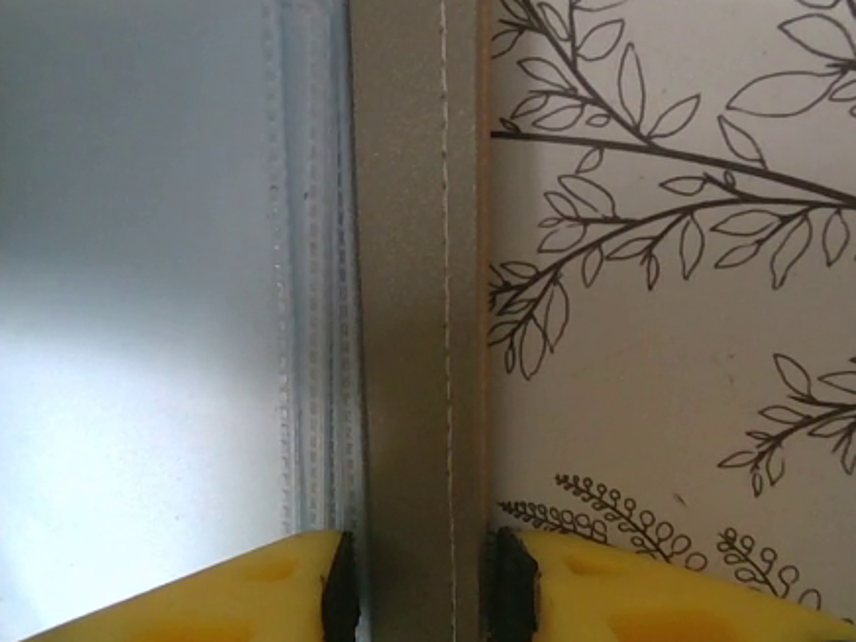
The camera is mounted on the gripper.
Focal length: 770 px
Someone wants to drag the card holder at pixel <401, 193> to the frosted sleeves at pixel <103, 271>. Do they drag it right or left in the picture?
left
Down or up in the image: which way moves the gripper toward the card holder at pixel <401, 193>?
up
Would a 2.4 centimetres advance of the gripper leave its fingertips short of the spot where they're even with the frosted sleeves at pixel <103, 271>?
no
